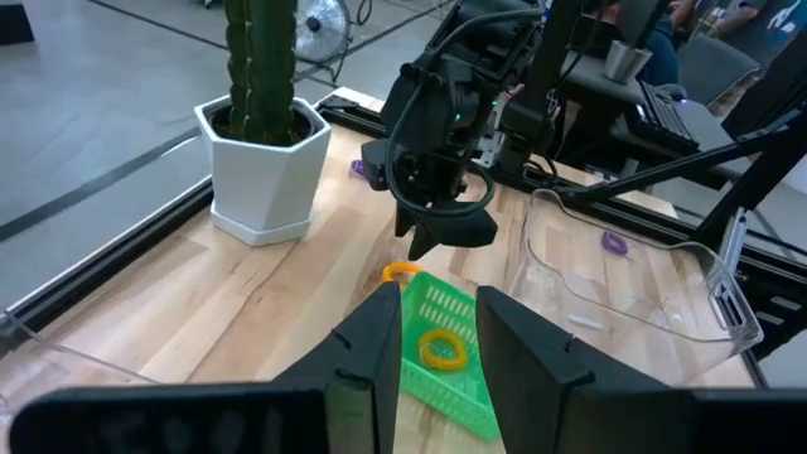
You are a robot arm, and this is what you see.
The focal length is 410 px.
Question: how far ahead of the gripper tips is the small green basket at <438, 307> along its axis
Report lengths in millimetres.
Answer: 306

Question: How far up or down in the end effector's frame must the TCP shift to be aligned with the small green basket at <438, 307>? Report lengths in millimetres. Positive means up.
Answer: -180

